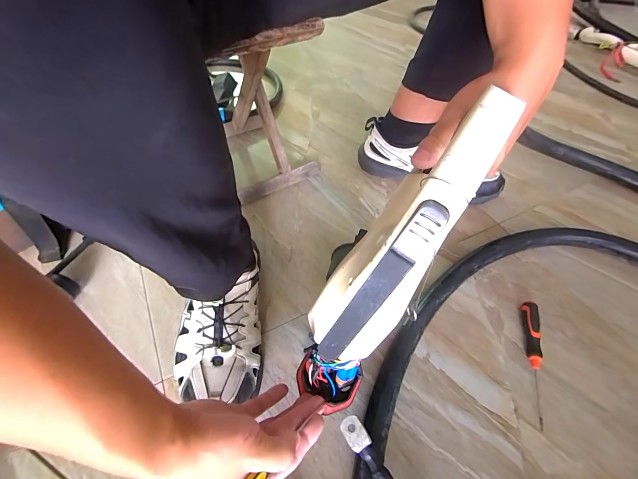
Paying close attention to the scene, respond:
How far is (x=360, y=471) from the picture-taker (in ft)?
1.105

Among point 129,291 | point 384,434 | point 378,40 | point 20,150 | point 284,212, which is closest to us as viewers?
point 20,150

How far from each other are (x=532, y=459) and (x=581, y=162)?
1.890 feet

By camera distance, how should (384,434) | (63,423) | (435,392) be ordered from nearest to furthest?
1. (63,423)
2. (384,434)
3. (435,392)

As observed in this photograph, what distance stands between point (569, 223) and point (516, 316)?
0.266m

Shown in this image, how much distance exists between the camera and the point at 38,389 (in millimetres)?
178

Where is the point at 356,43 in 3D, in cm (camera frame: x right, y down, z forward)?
(12.7, -67.0, 108.2)

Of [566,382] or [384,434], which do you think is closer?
[384,434]

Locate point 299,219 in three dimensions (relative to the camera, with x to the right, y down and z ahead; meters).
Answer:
(-0.036, -0.038, 0.587)

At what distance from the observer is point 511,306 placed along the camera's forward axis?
1.593 ft

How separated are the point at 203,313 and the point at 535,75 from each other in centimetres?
41.4

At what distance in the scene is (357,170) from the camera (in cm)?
66.7

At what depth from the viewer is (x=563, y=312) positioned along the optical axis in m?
0.483

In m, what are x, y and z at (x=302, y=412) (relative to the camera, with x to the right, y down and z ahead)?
(-0.017, 0.176, 0.322)

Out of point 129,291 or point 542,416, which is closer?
point 542,416

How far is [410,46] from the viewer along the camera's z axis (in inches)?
40.87

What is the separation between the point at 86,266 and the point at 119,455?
16.43 inches

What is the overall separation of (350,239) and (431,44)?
12.49 inches

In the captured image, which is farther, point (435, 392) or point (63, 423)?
point (435, 392)

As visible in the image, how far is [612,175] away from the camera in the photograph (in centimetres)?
64.3

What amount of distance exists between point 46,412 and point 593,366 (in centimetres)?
58.7

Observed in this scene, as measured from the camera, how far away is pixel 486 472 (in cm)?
36.1

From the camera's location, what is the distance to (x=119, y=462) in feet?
0.684
